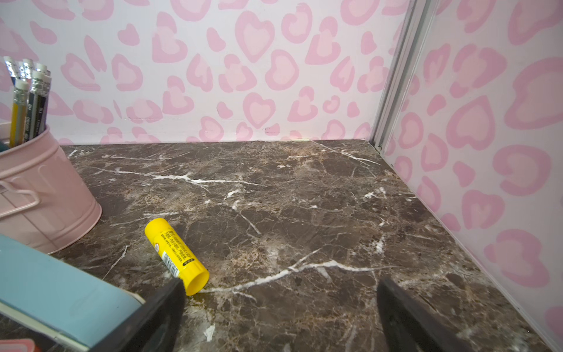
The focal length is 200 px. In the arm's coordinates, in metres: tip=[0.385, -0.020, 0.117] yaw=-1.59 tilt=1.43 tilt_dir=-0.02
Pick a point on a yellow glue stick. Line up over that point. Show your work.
Yellow glue stick: at (176, 255)
Spot straight below the gripper: below the picture
Error right in the picture ≈ -0.106 m
Error up in the picture ≈ 0.073 m
Picture right, in the arm's axes = (cos(yaw), sin(yaw)) = (cos(-1.59), sin(-1.59)) = (-0.019, -1.000)
Picture up, in the arm's axes = (-sin(yaw), cos(yaw)) = (1.000, -0.019)
Move = error right × picture right + error up × picture up = -0.106 × (-0.019, -1.000) + 0.073 × (1.000, -0.019) = (0.075, 0.105) m
Goal = tip + move = (0.385, -0.020) + (0.075, 0.105) = (0.460, 0.085) m
Distance to move = √(0.075² + 0.105²) = 0.129 m
Already lined up (within 0.02 m)? 0.129 ≥ 0.02, so no
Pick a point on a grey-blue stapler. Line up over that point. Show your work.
Grey-blue stapler: at (61, 289)
Spot straight below the gripper: below the picture
Error right in the picture ≈ -0.164 m
Error up in the picture ≈ 0.025 m
Picture right, in the arm's axes = (cos(yaw), sin(yaw)) = (cos(-1.59), sin(-1.59)) = (-0.019, -1.000)
Picture up, in the arm's axes = (-sin(yaw), cos(yaw)) = (1.000, -0.019)
Move = error right × picture right + error up × picture up = -0.164 × (-0.019, -1.000) + 0.025 × (1.000, -0.019) = (0.028, 0.164) m
Goal = tip + move = (0.385, -0.020) + (0.028, 0.164) = (0.413, 0.144) m
Distance to move = √(0.028² + 0.164²) = 0.166 m
Already lined up (within 0.02 m)? 0.166 ≥ 0.02, so no
